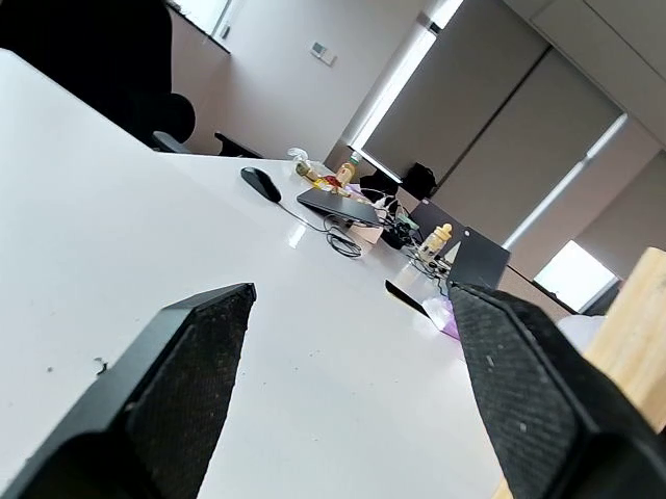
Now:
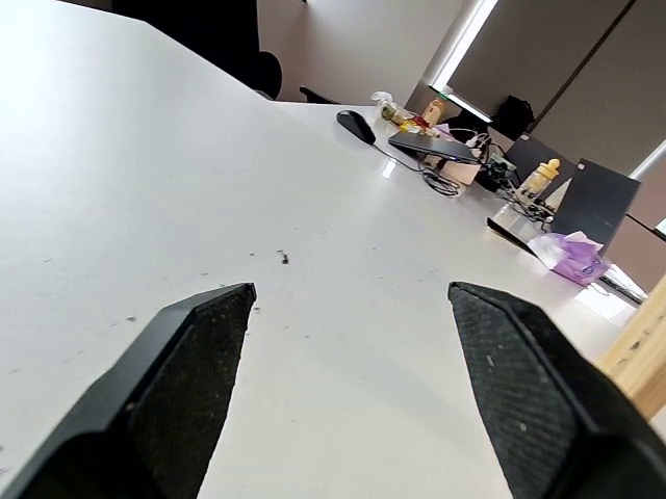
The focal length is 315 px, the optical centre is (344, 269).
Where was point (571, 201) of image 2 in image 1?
[460, 262]
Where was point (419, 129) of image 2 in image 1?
[331, 188]
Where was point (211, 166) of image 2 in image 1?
[33, 240]
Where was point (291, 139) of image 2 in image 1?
[173, 199]
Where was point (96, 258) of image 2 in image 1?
out of view
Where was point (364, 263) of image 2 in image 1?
hidden
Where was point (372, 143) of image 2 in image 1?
[277, 202]
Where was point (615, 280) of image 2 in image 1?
hidden
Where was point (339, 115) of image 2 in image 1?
[243, 171]
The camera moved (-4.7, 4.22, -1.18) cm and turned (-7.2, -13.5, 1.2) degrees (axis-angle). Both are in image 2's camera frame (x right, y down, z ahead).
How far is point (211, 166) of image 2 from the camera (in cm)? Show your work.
In image 1: (33, 240)
Lens distortion: small
Corrected for the turn = (33, 240) rotated by (7.2, 13.5, -1.2) degrees = (149, 213)
Disparity in x = 149 − 211 = -62 px
Pixels from centre = 149 − 344 = -195 px
Depth = (focal length × move right − pixels from centre × move ahead) / disparity = (315 × (-4.7) − (-195) × (-1.18)) / (-62) = (-1480.5 − 230.1) / (-62) = -1710.6 / (-62) = 27.6 cm
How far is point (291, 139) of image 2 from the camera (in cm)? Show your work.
In image 1: (173, 199)
Lens distortion: small
Corrected for the turn = (173, 199) rotated by (7.2, 13.5, -1.2) degrees = (254, 167)
Disparity in x = 254 − 291 = -37 px
Pixels from centre = 254 − 344 = -90 px
Depth = (focal length × move right − pixels from centre × move ahead) / disparity = (315 × (-4.7) − (-90) × (-1.18)) / (-37) = (-1480.5 − 106.2) / (-37) = -1586.7 / (-37) = 42.9 cm
